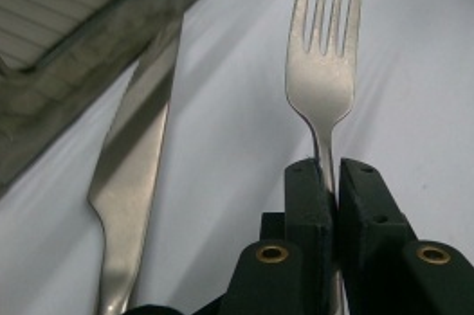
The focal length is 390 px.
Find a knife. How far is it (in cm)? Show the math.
Pixel: (128, 195)
Edges: (93, 173), (155, 185)
Size in the image = √((155 − 93)² + (185 − 173)²) = 63 px
True size ≈ 2.1 cm
Distance = focal length × true size ÷ size in the image = 390 × 2.1 ÷ 63 = 13.0 cm
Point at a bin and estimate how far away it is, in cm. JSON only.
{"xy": [20, 67], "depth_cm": 11.4}
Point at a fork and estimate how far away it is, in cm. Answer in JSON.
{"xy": [323, 78], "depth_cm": 13.0}
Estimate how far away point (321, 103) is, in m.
0.124
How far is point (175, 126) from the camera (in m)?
0.153
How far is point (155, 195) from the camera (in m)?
0.136
